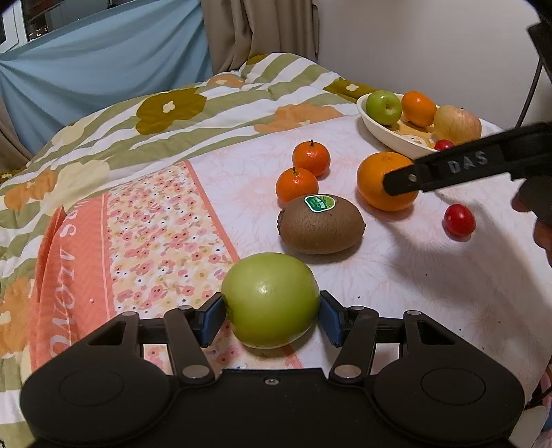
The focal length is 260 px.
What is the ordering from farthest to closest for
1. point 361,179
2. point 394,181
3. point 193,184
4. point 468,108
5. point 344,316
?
point 468,108
point 193,184
point 361,179
point 394,181
point 344,316

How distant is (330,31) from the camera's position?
3.448 feet

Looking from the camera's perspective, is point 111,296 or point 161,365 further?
point 111,296

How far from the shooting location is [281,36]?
1092 mm

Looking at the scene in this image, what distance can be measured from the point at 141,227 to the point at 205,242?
0.235 feet

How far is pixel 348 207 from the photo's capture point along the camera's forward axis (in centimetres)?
17.9

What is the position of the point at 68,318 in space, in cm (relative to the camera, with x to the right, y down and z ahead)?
(-15.6, 6.0, 14.5)

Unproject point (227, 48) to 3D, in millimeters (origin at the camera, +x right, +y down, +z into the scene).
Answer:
(-218, -951, 1008)

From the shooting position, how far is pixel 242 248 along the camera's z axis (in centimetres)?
20.2

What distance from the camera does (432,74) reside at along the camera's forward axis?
0.751m

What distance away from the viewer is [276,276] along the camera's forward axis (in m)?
0.128

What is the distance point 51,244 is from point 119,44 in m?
1.310

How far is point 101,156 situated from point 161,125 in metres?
0.221

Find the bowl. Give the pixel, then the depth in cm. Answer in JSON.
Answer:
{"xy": [379, 129], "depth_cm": 26.3}

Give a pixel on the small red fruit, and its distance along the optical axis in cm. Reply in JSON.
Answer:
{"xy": [459, 219], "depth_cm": 18.5}

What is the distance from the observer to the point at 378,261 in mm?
187

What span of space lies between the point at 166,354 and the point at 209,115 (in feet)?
2.453

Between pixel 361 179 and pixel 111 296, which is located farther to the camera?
pixel 361 179

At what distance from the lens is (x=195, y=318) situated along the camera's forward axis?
10.7 cm

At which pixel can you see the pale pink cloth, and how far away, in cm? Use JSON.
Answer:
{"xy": [396, 269], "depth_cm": 18.2}

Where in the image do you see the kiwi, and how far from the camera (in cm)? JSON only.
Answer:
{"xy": [321, 224], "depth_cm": 16.9}
